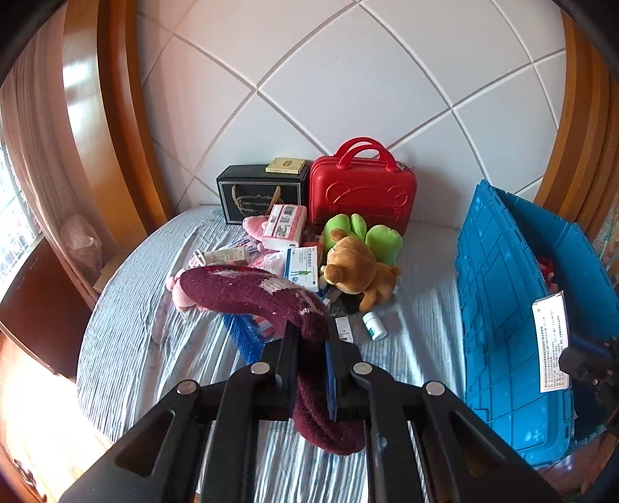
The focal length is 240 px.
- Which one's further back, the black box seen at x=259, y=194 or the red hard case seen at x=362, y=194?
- The black box.
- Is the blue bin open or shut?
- Open at the top
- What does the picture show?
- A black gripper holds a dark red knitted item over a bed with plush toys, boxes, a red case and a white bottle, beside a blue bin.
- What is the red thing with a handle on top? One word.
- Case
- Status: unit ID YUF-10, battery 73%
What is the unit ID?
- The unit ID is YUF-10.
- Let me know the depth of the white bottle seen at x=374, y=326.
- 48.2 centimeters.
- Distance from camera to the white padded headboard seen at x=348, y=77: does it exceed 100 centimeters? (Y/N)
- N.
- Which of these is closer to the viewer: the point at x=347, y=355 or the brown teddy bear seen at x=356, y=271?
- The point at x=347, y=355.
